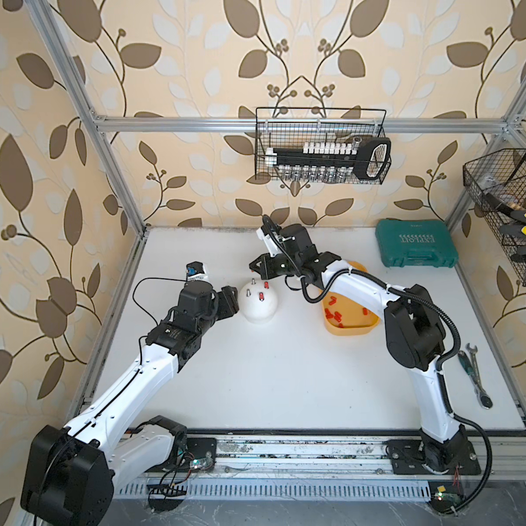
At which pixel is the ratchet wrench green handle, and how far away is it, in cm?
(468, 360), 89.3 cm
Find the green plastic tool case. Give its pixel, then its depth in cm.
(403, 243), 112.5 cm
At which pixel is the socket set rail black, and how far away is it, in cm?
(368, 158), 85.6 cm
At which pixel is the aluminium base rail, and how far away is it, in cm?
(242, 468), 73.7 cm
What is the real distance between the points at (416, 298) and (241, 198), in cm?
76.7
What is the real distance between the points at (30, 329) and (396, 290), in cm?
80.1
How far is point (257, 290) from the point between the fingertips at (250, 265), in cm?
7.9
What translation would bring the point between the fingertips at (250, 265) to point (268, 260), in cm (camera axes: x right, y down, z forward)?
5.6, -1.4, -9.0
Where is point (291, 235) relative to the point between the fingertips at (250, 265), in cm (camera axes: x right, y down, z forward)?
10.9, -7.2, -17.9
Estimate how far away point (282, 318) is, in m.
0.990
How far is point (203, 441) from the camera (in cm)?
76.4
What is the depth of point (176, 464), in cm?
67.2
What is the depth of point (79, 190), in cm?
89.0
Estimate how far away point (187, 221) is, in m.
1.244
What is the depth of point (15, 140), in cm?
68.4
